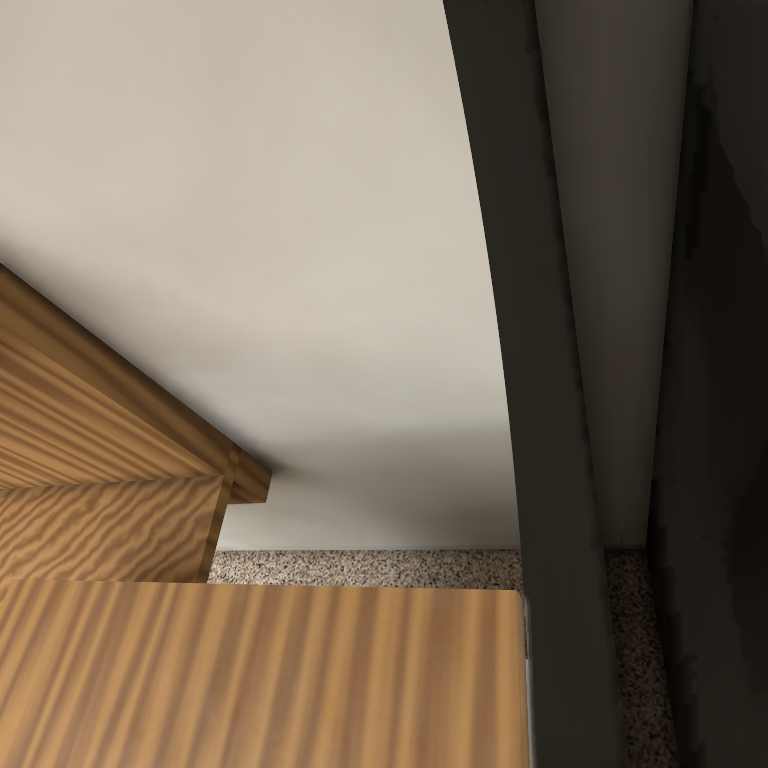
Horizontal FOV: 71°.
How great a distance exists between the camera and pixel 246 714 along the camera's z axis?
23.77 inches

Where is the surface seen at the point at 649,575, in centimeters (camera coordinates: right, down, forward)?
(66.1, 47.7, 133.5)

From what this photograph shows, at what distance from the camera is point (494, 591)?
1.899 feet

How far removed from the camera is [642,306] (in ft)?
2.024

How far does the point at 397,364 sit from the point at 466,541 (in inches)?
33.91

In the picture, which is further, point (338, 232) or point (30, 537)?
point (30, 537)

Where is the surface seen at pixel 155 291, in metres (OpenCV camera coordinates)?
(-0.289, -0.117, 0.678)

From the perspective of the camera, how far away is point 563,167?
0.476 m

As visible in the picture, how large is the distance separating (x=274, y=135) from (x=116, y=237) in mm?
247

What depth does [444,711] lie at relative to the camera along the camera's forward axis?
0.536m

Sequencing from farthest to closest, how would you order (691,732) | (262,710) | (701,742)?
(691,732), (701,742), (262,710)

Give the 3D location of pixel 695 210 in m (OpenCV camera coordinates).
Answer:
(0.247, -0.138, 0.426)

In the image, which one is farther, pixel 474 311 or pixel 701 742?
pixel 701 742

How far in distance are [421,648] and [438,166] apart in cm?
48.9

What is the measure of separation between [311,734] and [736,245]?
23.38 inches

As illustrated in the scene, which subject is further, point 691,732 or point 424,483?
point 424,483

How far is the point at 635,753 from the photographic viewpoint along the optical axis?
116.6 centimetres

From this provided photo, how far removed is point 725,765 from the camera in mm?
591

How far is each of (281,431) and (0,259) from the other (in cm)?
49.8

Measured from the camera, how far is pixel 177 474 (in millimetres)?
1034

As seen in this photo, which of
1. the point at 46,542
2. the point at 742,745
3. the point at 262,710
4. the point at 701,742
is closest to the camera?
the point at 742,745

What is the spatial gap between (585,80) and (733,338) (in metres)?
0.224

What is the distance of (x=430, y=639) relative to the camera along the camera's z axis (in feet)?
1.891
